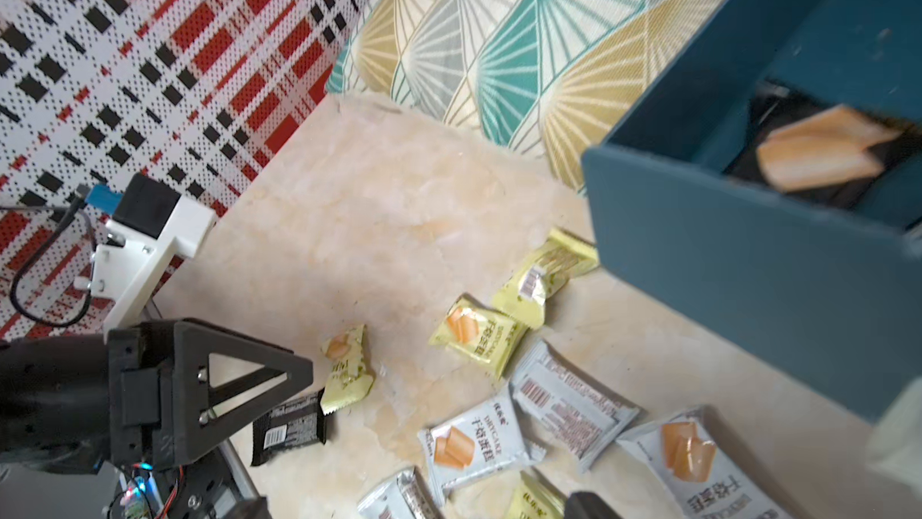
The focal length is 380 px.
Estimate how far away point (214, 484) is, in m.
0.374
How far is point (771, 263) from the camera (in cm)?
9.3
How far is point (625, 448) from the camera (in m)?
0.245
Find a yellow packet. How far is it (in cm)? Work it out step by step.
Position in the image: (566, 257)
Edges: (512, 317), (582, 239)
Span in pixels = √((582 − 512)² + (317 − 239)²) = 105 px
Physical span ≈ 8.3 cm
Depth = focal length × physical span / span in pixels = 380 × 8.3 / 105 = 30.0 cm
